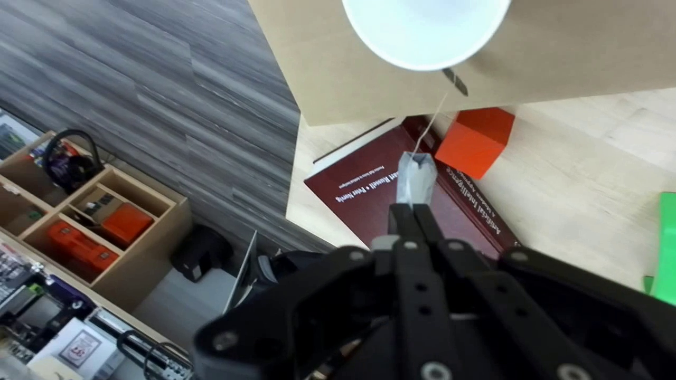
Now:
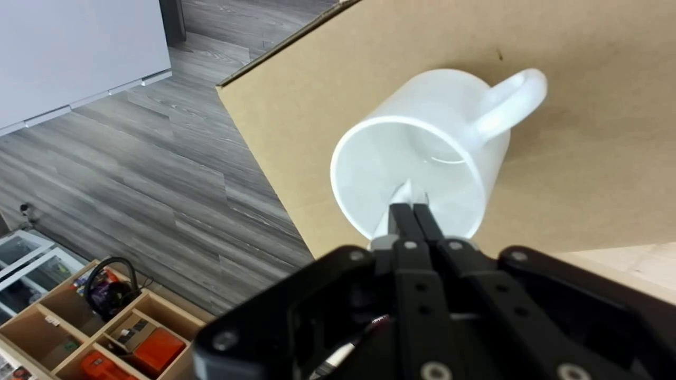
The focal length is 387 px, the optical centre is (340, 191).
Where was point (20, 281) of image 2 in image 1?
out of view
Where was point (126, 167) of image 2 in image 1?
[76, 27]
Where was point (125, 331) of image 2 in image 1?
[91, 204]
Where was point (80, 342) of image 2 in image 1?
[44, 211]
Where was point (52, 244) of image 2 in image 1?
[0, 111]
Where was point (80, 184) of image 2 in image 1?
[24, 44]
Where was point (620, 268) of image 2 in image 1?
[596, 134]
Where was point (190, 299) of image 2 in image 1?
[156, 178]
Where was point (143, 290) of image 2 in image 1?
[107, 166]
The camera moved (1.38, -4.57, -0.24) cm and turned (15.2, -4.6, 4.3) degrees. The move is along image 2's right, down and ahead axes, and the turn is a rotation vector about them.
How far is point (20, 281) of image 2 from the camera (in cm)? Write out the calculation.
Match in image 1: out of view, so can't triangulate
Depth by eye ≈ 327.8 cm
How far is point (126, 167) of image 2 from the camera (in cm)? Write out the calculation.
Match in image 1: (76, 27)
Lens distortion: small
Without the rotation = (76, 27) rotated by (-15.2, 4.6, -4.3) degrees = (127, 159)
Parallax in y = 159 - 167 = -8 px, too small to triangulate
Depth by eye ≈ 241.4 cm
